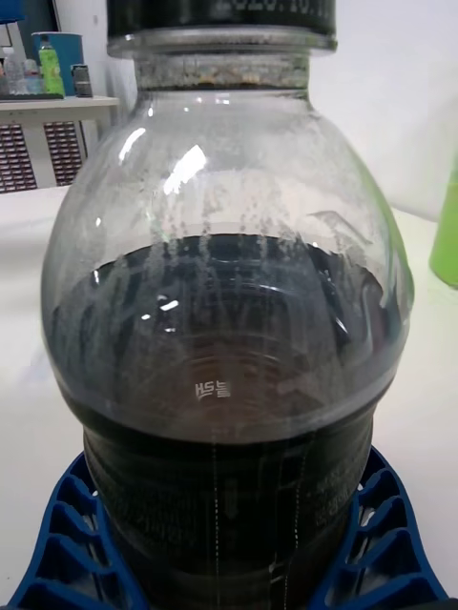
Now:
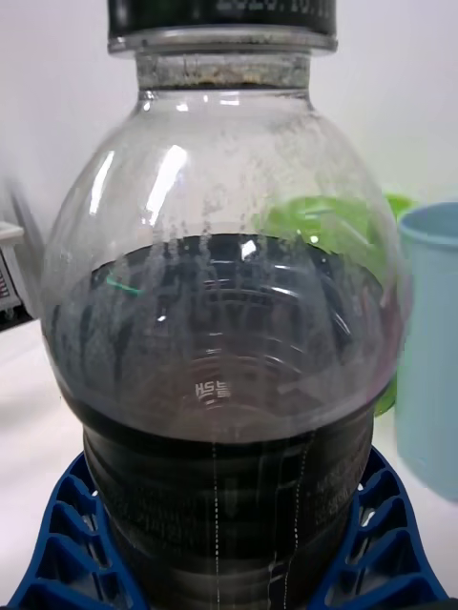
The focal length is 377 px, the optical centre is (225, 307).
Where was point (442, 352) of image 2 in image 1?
out of view
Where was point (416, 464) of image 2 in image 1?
out of view
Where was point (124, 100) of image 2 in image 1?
out of view
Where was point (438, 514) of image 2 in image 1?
out of view
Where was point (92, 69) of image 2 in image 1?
out of view
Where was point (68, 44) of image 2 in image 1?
out of view
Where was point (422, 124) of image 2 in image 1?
out of view
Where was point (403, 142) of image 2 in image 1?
out of view
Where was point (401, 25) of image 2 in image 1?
out of view
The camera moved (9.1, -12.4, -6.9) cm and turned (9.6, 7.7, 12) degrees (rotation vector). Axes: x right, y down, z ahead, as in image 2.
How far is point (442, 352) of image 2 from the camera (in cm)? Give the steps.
In image 1: out of view, so can't triangulate
Estimated depth ≈ 25.7 cm
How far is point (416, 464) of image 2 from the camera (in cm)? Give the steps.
In image 1: out of view, so can't triangulate
Estimated depth ≈ 31.7 cm
